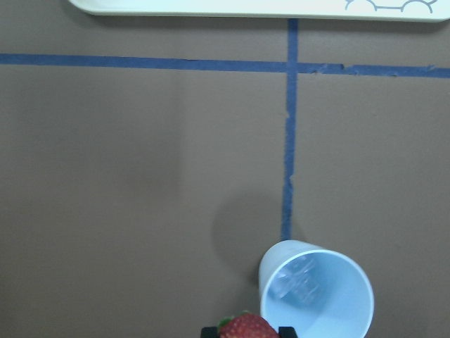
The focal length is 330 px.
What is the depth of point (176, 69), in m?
0.294
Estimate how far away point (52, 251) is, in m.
0.290
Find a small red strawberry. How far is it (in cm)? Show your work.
Position in the image: (249, 325)
Opposite edges: (219, 325), (269, 325)
Apparent size = 269 - 219 = 50 px
True size ≈ 2.3 cm
Depth = focal length · true size / apparent size = 330 · 2.3 / 50 = 15.2 cm
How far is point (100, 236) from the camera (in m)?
0.291
